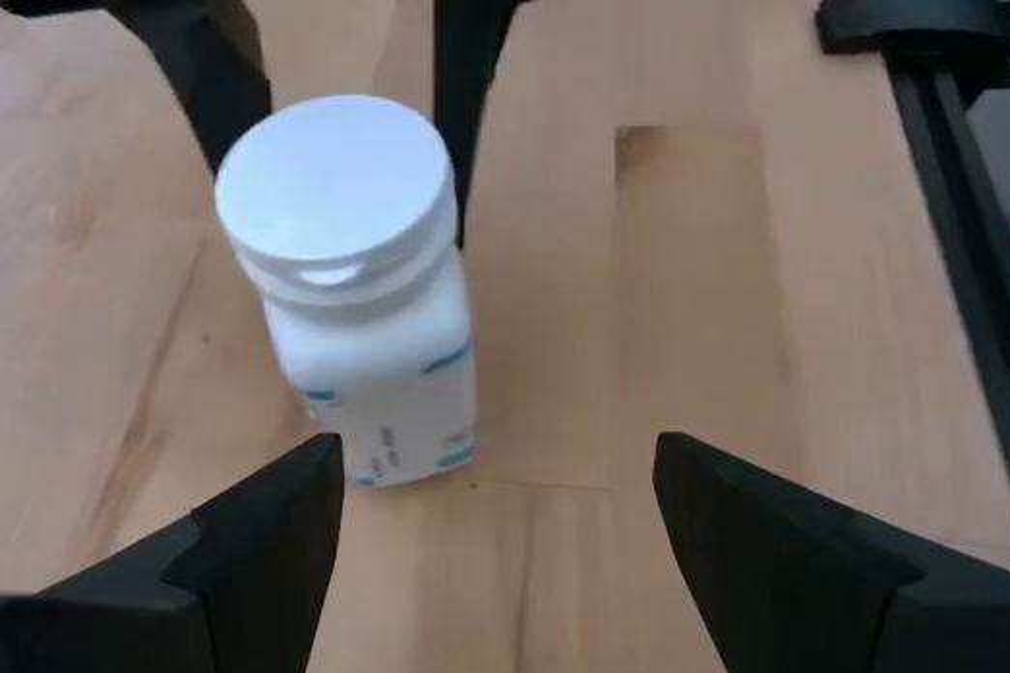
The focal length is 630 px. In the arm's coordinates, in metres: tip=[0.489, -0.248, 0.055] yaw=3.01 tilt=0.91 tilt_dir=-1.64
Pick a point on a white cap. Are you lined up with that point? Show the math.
White cap: pixel (337, 176)
Where the gripper would land if it went straight down: (497, 547)
Gap right in the picture: about -0.024 m
Gap up in the picture: about 0.035 m
Picture right, in the arm's axes = (cos(yaw), sin(yaw)) = (cos(3.01), sin(3.01)) = (-0.991, 0.131)
Picture up, in the arm's axes = (-sin(yaw), cos(yaw)) = (-0.131, -0.991)
Move = gap right * picture right + gap up * picture up = -0.024 * (-0.991, 0.131) + 0.035 * (-0.131, -0.991) = (0.019, -0.038) m
Target = tip + move = (0.489, -0.248) + (0.019, -0.038) = (0.508, -0.286) m
Length of the move = sqrt(0.019^2 + (-0.038)^2) = 0.042 m
Lined up (within 0.02 m)? 0.042 >= 0.02, so no
